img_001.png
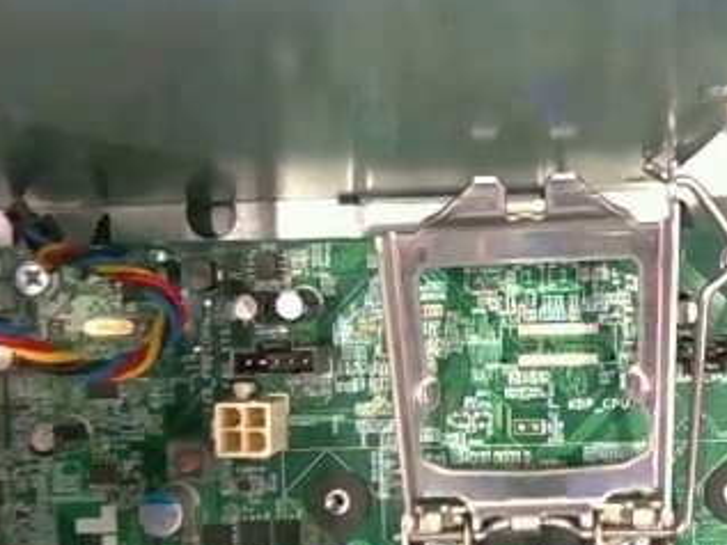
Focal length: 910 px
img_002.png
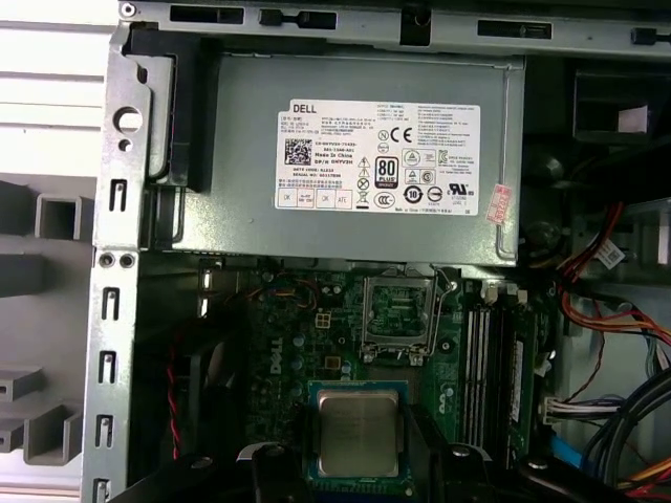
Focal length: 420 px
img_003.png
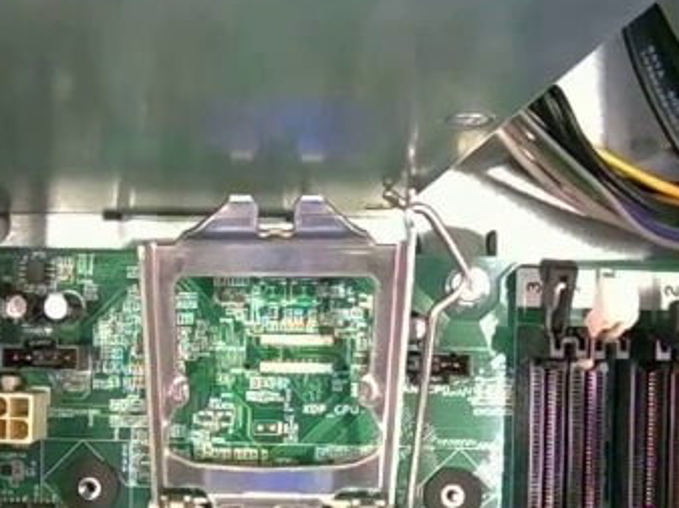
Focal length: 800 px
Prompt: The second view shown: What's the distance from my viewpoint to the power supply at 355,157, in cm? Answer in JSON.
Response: {"answer_cm": 15.8}

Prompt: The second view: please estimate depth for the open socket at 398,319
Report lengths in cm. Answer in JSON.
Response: {"answer_cm": 29.9}

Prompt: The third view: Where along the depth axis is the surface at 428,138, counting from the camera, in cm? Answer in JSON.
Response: {"answer_cm": 11.3}

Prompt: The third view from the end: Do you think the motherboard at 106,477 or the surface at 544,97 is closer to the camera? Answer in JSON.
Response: {"answer": "surface at 544,97"}

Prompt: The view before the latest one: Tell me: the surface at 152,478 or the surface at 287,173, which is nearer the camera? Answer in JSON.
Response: {"answer": "surface at 152,478"}

